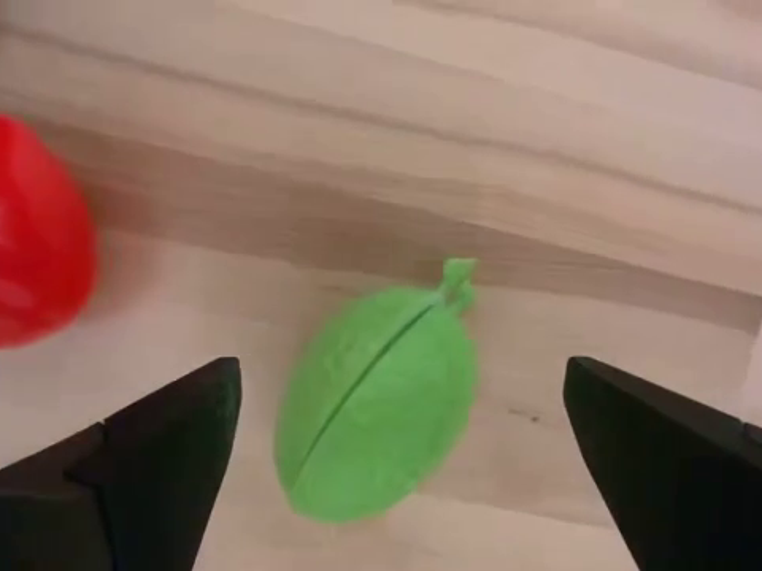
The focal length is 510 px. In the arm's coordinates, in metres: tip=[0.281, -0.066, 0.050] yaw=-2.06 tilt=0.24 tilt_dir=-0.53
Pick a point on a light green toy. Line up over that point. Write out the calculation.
Light green toy: at (383, 386)
Going straight down, the gripper lands at: (404, 351)
Offset right in the image ~ -0.005 m
Offset up in the image ~ -0.010 m
Image right, in the arm's axes = (cos(yaw), sin(yaw)) = (cos(-2.06), sin(-2.06)) = (-0.470, -0.883)
Image up, in the arm's axes = (-sin(yaw), cos(yaw)) = (0.883, -0.470)
Move = offset right * image right + offset up * image up = -0.005 * (-0.470, -0.883) + (-0.010) * (0.883, -0.470) = (-0.006, 0.009) m
Target = tip + move = (0.281, -0.066) + (-0.006, 0.009) = (0.275, -0.057) m
Distance to move = sqrt((-0.006)**2 + 0.009**2) = 0.011 m
Lined up already (within 0.02 m)? 0.011 < 0.02, so yes
